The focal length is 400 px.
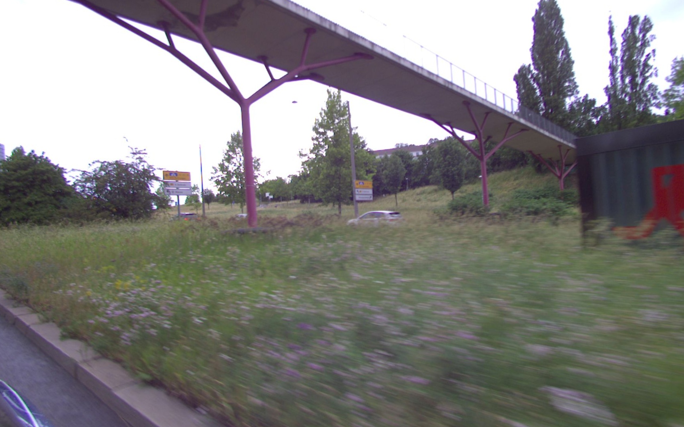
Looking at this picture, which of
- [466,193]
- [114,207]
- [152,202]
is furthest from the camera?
[466,193]

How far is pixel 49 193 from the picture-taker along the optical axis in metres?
23.6

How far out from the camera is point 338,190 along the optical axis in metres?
41.1

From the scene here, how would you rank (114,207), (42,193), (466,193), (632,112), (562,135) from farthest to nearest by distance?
(466,193)
(632,112)
(562,135)
(114,207)
(42,193)

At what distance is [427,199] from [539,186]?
15.2 meters

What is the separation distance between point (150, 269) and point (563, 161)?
50718mm

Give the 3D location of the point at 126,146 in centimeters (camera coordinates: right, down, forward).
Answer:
(-1385, -424, 2622)

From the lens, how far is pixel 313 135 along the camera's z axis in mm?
39726

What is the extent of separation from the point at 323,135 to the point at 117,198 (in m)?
20.1

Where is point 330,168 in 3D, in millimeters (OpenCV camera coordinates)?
(-1074, -4227, 38836)

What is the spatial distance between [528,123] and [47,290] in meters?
30.9

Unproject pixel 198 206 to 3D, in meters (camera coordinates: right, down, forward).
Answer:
(-23.54, -1.13, 66.56)

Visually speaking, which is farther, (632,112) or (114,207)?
(632,112)

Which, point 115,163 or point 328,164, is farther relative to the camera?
point 328,164

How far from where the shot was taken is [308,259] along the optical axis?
6924 mm

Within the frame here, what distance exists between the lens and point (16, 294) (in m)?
7.14

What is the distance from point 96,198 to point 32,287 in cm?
2233

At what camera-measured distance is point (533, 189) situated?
5019cm

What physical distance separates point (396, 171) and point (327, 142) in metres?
20.1

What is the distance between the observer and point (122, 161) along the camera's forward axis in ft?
90.6

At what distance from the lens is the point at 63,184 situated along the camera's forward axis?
80.5 ft

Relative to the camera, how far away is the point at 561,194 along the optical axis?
42499mm
